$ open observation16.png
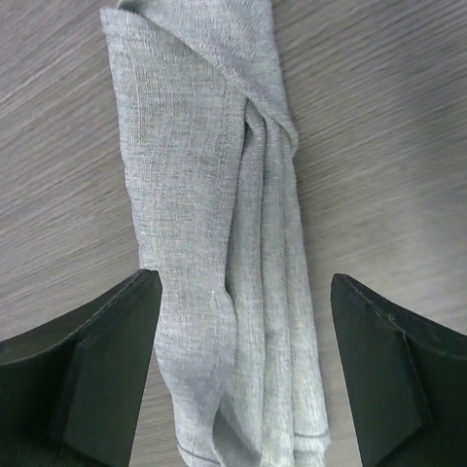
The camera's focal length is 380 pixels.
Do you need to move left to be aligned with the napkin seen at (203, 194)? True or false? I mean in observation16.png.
True.
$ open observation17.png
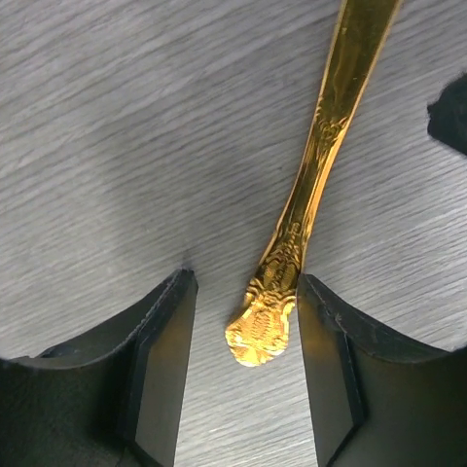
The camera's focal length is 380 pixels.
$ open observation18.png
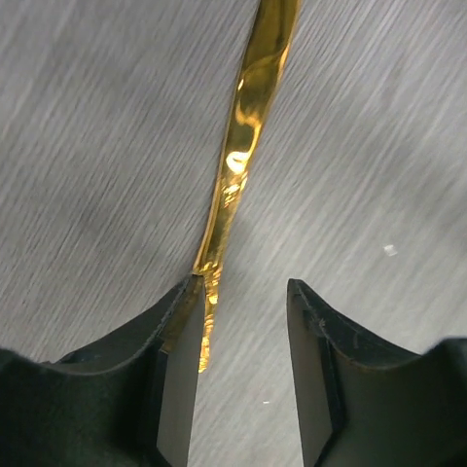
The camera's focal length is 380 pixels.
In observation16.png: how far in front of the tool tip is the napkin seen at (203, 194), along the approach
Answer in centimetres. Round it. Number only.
4
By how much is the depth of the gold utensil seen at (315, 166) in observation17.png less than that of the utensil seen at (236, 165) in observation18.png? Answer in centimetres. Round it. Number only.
4
